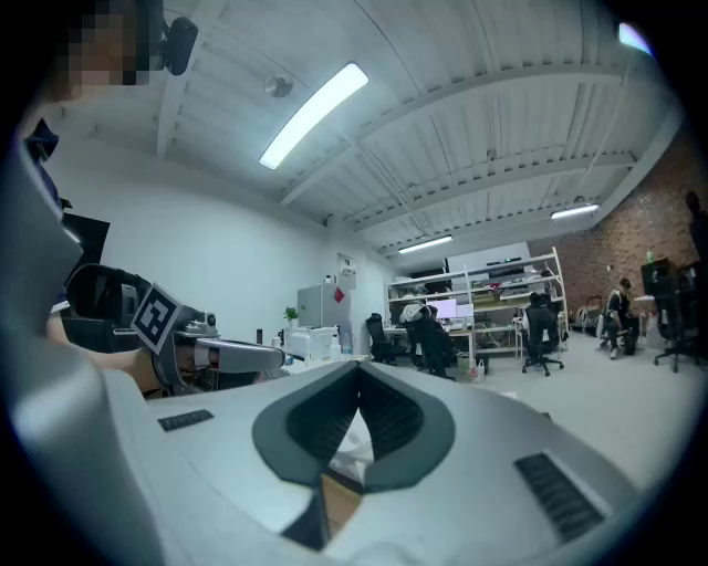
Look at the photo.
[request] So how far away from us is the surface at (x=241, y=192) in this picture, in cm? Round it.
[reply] Looks like 175 cm.
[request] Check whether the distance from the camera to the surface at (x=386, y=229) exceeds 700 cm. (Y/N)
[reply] N
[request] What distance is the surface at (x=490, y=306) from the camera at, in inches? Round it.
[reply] The depth is 108 in.
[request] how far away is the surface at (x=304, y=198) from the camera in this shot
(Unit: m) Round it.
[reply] Roughly 2.39 m.
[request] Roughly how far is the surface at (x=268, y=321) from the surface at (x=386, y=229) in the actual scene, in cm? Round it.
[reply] roughly 291 cm
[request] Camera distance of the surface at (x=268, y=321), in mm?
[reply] Somewhere near 1839 mm.
